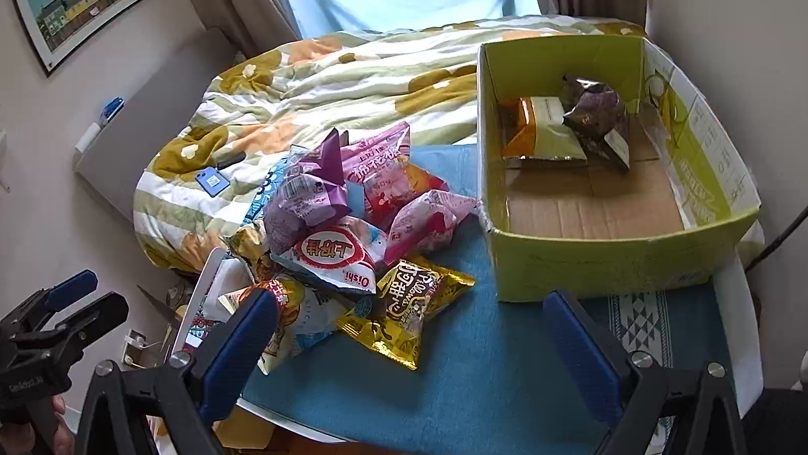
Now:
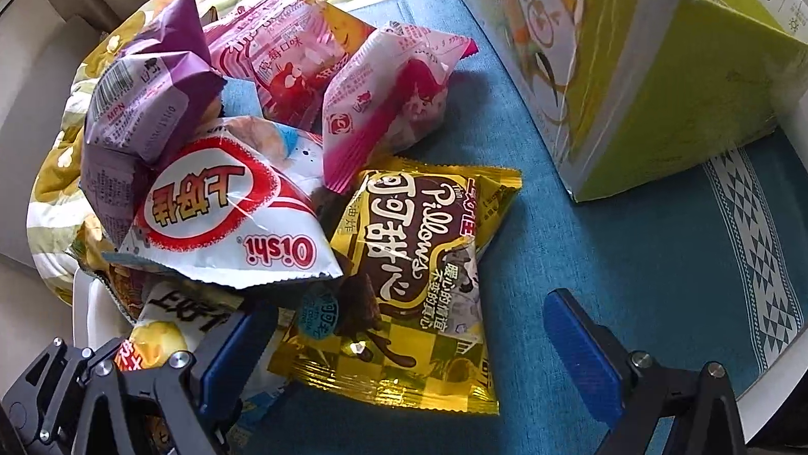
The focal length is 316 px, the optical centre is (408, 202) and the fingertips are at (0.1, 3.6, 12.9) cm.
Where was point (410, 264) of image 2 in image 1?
[402, 300]
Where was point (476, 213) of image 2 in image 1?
[437, 290]
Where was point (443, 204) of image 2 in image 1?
[424, 282]
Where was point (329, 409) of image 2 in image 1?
[348, 345]
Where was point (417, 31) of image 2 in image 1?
[446, 196]
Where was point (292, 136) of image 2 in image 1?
[375, 233]
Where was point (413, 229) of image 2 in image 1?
[408, 288]
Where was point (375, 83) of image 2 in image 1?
[415, 222]
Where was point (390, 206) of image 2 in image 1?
[404, 276]
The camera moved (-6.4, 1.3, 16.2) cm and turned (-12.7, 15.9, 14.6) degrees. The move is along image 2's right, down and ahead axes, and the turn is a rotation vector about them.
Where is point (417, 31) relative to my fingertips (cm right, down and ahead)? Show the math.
Same point in image 1: (446, 196)
Lens distortion: too large to triangulate
Depth by eye ≈ 14.7 cm
Right of the camera ≈ 0.5 cm
Down from the camera ≈ -8.9 cm
From the fingertips = (right, down, depth) - fingertips = (0.5, -8.9, 14.7) - (0.1, 3.6, 12.9) = (0.4, -12.5, 1.8) cm
Is that point where the fingertips would close? no
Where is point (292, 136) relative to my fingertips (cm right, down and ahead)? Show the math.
Same point in image 1: (375, 233)
Lens distortion: too large to triangulate
Depth by eye ≈ 14.5 cm
Right of the camera ≈ -5.6 cm
Down from the camera ≈ -3.2 cm
From the fingertips = (right, down, depth) - fingertips = (-5.6, -3.2, 14.5) - (0.1, 3.6, 12.9) = (-5.7, -6.8, 1.6) cm
Is that point where the fingertips would close? no
